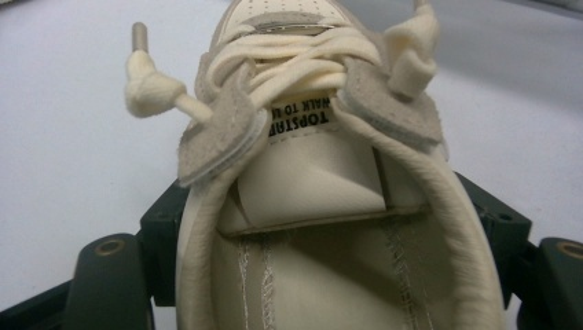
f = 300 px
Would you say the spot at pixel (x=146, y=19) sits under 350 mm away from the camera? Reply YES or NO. YES.
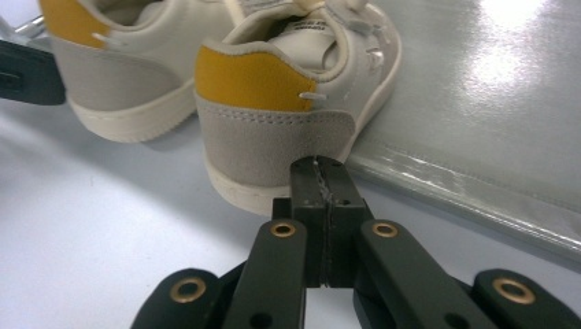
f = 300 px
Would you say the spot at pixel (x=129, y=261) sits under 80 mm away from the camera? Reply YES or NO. NO.
